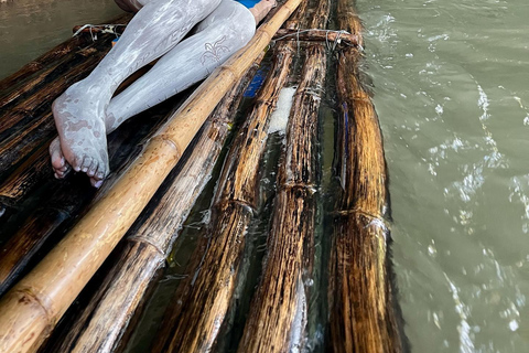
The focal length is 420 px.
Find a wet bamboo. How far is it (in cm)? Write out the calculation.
Position in the image: (291, 220)
Opposite edges: (271, 349), (324, 1)
Span in the image = √((324 - 271)² + (349 - 1)²) = 352 px
Real span ≈ 77.0 cm
Depth = focal length × real span / span in the image = 420 × 77.0 / 352 = 91.9 cm
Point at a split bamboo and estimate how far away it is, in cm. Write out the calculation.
Position in the image: (317, 36)
Opposite edges: (276, 33), (357, 39)
Span in the image = √((357 - 276)² + (39 - 33)²) = 81 px
Real span ≈ 35.0 cm
Depth = focal length × real span / span in the image = 420 × 35.0 / 81 = 181.5 cm
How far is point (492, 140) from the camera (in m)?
1.21
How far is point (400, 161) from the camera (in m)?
1.16
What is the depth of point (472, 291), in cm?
85.5
